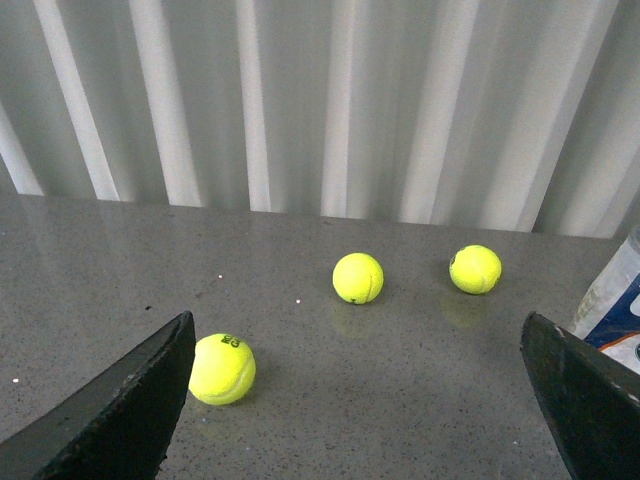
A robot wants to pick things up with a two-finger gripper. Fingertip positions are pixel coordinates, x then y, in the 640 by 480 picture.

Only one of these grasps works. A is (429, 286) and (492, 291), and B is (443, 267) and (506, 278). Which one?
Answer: B

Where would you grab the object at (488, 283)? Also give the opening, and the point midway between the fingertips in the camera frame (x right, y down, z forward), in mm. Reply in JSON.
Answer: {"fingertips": [[444, 266], [504, 275]], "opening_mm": 82, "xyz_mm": [218, 36, 560]}

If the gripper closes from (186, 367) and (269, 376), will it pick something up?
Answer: Yes

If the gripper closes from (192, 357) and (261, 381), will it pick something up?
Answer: Yes

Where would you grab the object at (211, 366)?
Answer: [[186, 378], [266, 365]]

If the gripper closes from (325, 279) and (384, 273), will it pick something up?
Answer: Yes

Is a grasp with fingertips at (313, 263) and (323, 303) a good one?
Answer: No

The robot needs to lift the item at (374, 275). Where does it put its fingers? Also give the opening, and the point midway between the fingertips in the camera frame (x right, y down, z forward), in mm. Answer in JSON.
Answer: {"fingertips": [[328, 280], [387, 282]], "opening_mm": 78, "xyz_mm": [50, 46, 524]}

